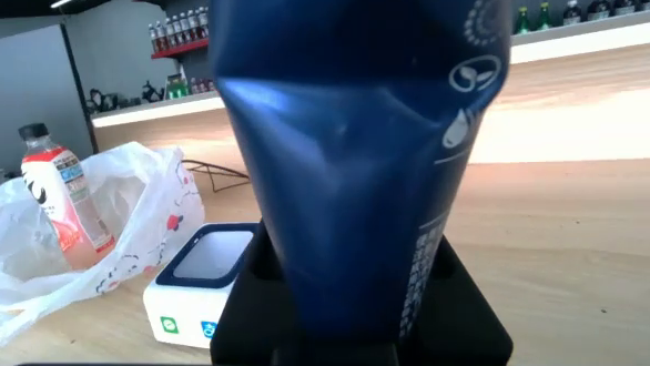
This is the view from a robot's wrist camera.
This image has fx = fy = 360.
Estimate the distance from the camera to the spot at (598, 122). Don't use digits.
Forty-seven centimetres.
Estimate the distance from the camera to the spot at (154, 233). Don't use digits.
Forty-six centimetres.
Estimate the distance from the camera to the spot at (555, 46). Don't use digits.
Thirty-eight centimetres.
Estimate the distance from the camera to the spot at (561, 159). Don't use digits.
Fifty-one centimetres.
